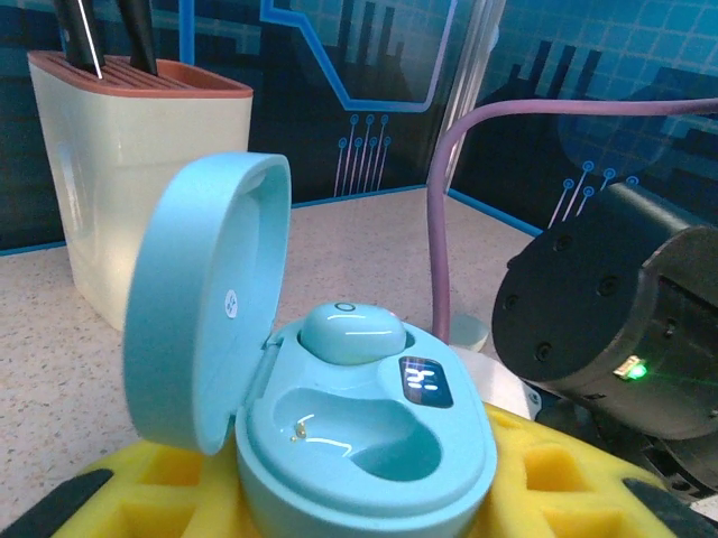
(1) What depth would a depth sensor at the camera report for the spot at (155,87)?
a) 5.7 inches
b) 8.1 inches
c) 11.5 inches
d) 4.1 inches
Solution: c
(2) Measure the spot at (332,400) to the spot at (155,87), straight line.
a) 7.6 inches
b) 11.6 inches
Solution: b
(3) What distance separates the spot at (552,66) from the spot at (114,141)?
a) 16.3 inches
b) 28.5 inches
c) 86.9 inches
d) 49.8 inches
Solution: b
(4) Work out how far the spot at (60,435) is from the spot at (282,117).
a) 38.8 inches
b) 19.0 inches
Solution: b
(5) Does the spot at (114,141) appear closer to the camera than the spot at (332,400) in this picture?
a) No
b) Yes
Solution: a
